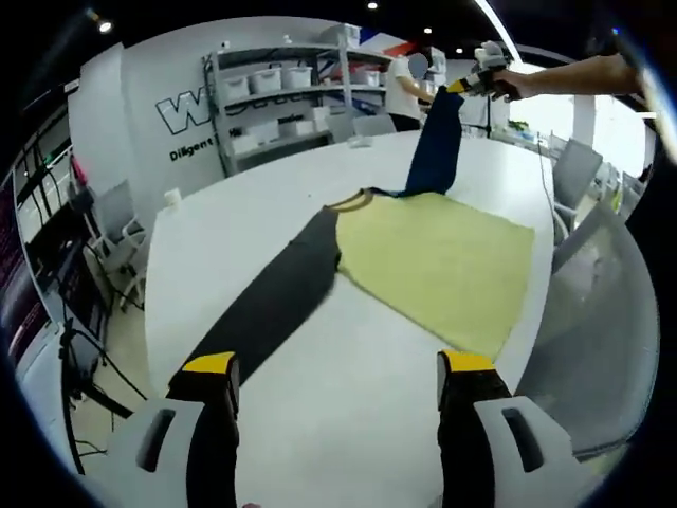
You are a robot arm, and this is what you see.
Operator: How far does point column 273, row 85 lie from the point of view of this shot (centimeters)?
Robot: 167.2 centimeters
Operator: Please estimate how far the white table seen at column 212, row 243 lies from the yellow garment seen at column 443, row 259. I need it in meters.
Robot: 0.482 meters
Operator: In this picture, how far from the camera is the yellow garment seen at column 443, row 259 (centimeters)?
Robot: 34.2 centimeters
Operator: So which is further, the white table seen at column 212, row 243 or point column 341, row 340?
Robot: the white table seen at column 212, row 243
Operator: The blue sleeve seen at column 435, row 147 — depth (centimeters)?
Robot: 48.8 centimeters
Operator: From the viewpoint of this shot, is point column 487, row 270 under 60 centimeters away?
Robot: yes
